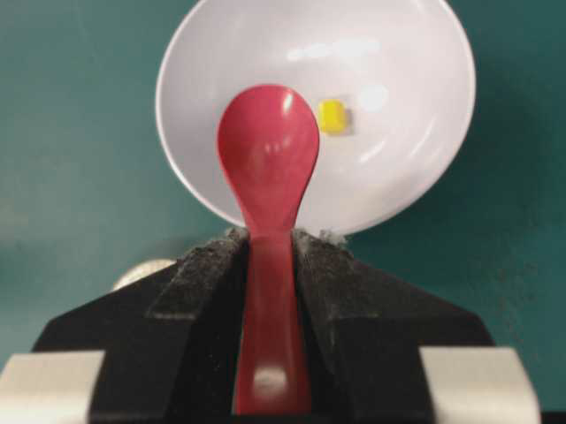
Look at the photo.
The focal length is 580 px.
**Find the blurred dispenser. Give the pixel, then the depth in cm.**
No blurred dispenser in view, so I can't say.

